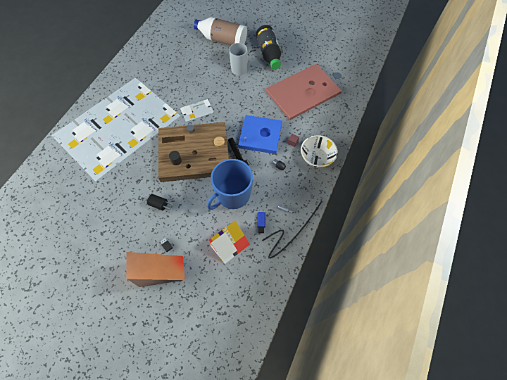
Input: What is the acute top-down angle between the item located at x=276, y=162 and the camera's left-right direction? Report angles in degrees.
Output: approx. 38 deg
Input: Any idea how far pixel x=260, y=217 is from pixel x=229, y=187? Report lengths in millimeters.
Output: approx. 116 mm
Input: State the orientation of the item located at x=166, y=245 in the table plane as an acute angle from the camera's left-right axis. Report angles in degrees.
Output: approx. 51 deg
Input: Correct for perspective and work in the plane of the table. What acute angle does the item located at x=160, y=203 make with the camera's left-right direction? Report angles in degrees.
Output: approx. 22 deg
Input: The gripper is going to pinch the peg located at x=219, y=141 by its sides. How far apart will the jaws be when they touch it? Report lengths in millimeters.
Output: approx. 29 mm
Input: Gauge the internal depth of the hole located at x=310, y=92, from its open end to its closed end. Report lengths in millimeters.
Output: approx. 4 mm
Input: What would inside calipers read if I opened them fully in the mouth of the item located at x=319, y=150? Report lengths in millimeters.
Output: approx. 91 mm
